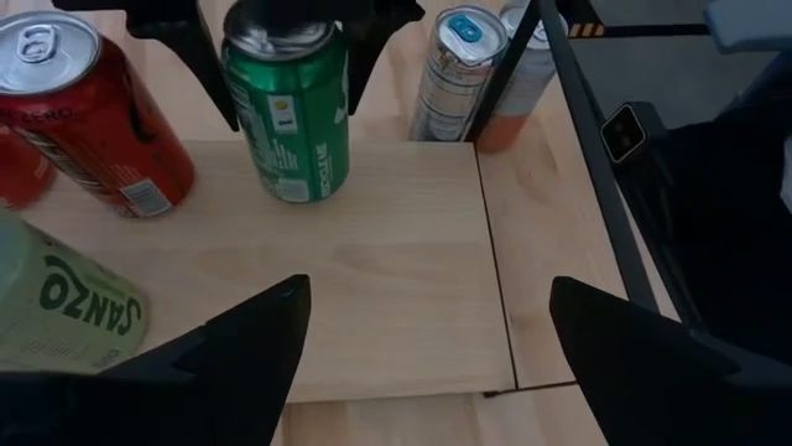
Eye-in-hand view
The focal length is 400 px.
To center the pale green can at 56,304 on the tool axis, the gripper moves 16cm to the left and 4cm down.
The side of the gripper that the red can at 93,118 is on is the left.
The forward distance from the fingertips along the approach axis to the red can at 93,118 is 11cm.
Along where the gripper points, the separation between its tips and the pale green can at 56,304 is 6cm.
